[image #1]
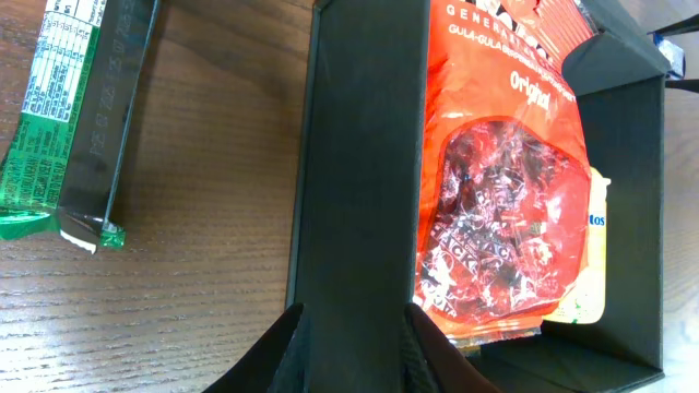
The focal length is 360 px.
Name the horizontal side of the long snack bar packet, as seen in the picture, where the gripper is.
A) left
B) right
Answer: B
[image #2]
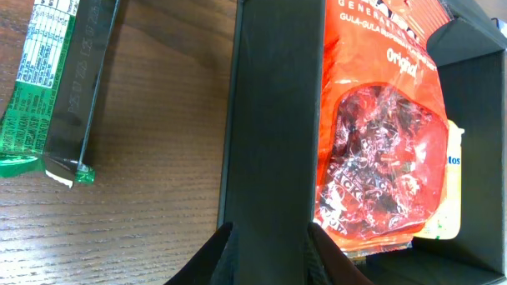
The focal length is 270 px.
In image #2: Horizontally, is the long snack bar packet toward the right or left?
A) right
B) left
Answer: B
